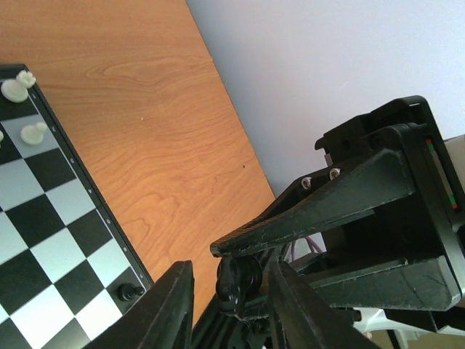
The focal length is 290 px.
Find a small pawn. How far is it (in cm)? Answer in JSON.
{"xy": [31, 132], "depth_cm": 22.5}
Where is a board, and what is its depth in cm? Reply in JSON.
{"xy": [68, 257], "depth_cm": 22.9}
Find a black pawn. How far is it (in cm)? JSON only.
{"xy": [128, 291], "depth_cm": 25.9}
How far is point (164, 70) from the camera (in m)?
0.437
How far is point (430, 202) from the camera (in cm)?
10.8
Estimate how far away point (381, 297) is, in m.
0.103
